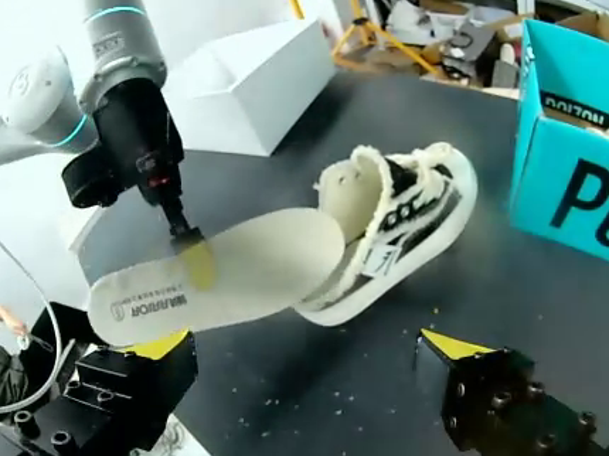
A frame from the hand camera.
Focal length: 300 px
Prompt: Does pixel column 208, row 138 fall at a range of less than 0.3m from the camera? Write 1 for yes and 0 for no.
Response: 0

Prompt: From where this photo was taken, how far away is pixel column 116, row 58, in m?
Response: roughly 0.187m

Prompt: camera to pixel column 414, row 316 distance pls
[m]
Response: roughly 0.279m

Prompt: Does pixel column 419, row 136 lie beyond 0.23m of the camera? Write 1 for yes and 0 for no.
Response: 1

